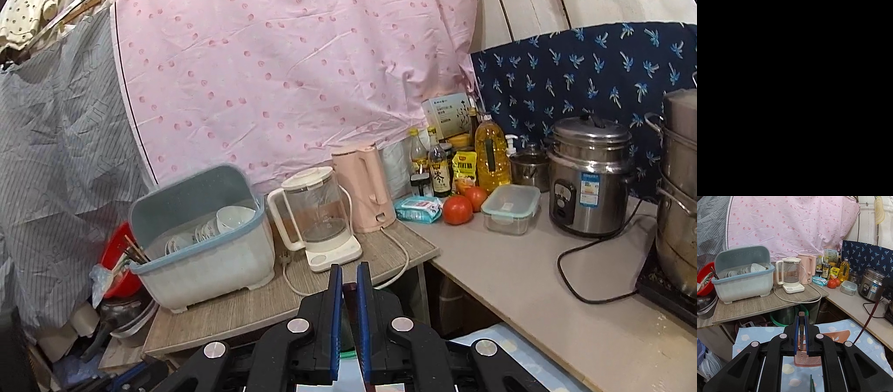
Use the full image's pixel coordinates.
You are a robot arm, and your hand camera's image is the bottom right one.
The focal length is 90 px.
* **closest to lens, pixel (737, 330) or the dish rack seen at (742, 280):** dish rack seen at (742, 280)
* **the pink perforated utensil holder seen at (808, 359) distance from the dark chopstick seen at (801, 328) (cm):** 20
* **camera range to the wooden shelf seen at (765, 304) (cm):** 51
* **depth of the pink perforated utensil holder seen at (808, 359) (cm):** 24
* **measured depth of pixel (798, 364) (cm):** 27
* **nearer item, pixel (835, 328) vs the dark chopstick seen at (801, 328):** dark chopstick seen at (801, 328)
